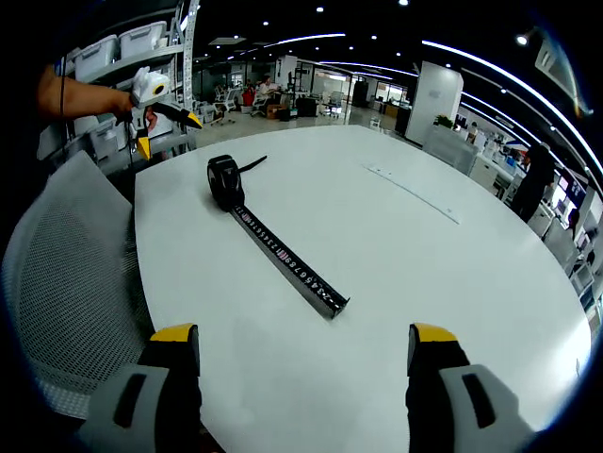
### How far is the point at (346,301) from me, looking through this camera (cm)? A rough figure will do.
Around 21 centimetres.

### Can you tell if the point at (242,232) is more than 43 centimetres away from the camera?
no

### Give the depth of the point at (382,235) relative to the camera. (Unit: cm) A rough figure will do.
It's 32 centimetres away.

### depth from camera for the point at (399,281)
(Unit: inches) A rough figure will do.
10 inches or so.

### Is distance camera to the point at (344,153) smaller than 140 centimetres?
yes

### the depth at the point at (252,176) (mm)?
433 millimetres.

